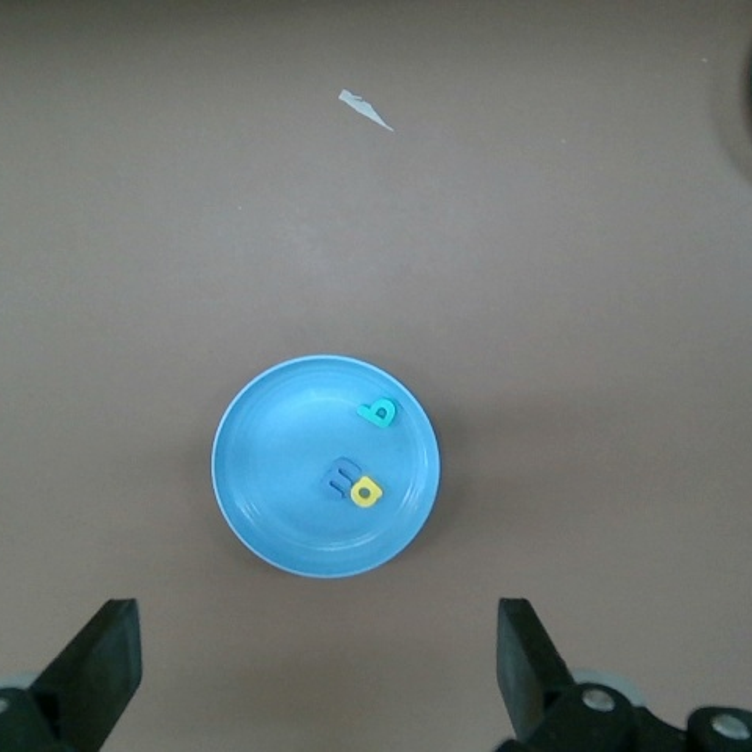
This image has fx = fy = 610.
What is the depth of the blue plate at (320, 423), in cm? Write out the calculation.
True size ≈ 19.7 cm
Edges: (212, 466), (439, 466)
Size in the image = 439 - 212 = 227 px
Distance = focal length · true size / size in the image = 610 · 19.7 / 227 = 52.9 cm
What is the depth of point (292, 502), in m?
0.548
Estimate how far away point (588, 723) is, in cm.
9.8
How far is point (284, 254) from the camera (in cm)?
53.2
